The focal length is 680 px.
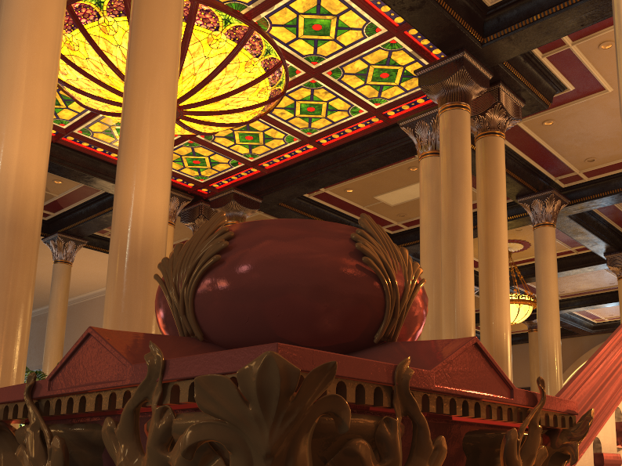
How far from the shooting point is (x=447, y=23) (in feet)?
24.3

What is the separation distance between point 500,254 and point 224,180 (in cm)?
556

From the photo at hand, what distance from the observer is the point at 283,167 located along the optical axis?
11.4 meters

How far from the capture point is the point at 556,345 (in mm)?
10631

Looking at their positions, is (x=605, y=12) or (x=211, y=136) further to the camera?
(x=211, y=136)

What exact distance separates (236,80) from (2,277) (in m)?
5.16

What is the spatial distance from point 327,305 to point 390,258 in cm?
9

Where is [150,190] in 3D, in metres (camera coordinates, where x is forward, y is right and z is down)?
(4.40, -1.01, -0.26)

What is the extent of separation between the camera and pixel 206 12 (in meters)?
7.57

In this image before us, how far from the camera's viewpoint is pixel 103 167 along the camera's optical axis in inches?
443

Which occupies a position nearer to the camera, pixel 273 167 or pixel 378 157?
pixel 378 157

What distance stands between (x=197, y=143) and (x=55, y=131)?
6.74ft

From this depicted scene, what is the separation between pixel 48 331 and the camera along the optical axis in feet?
43.5

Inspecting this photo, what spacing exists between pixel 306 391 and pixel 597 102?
9898 millimetres

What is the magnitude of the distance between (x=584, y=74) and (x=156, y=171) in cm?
630

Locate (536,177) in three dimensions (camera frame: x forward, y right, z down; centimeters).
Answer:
(1143, 373, -91)

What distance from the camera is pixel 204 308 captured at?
63cm

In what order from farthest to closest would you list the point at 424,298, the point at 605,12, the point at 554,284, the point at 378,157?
the point at 554,284
the point at 378,157
the point at 605,12
the point at 424,298

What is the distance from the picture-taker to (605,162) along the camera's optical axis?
36.2 feet

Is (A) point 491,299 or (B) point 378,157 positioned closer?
(A) point 491,299

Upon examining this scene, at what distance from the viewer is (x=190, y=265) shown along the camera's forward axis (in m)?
0.65

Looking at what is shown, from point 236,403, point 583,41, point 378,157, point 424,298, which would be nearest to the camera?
point 236,403

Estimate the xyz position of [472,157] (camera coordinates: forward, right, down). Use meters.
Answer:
(10.25, 2.38, -1.10)
